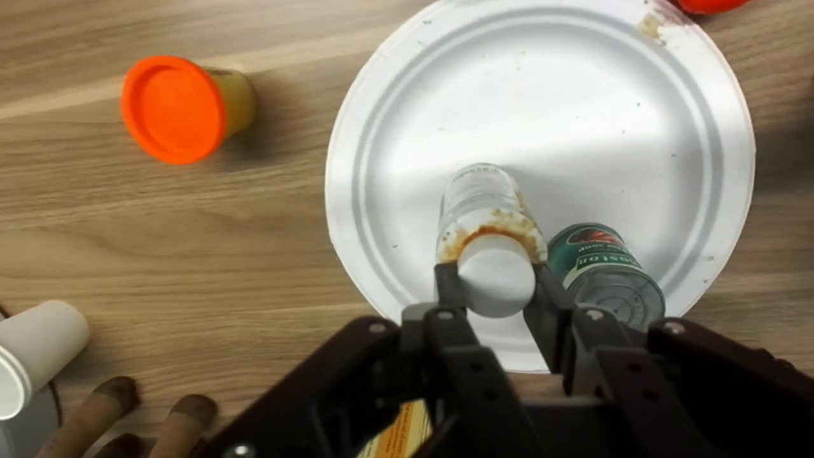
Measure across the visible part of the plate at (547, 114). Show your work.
Actual size ≈ 21.2 cm
Edge pixels: (326, 163), (754, 153)
Size in pixels = √((754 − 326)² + (163 − 153)²) = 428 px
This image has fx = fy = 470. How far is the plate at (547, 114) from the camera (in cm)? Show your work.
Distance from the camera = focal length × actual size / size in pixels = 470 × 21.2 / 428 = 23.3 cm
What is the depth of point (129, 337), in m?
0.355
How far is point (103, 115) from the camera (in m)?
0.290
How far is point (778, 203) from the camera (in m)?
0.246
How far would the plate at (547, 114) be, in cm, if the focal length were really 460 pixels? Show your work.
Distance from the camera = focal length × actual size / size in pixels = 460 × 21.2 / 428 = 22.8 cm
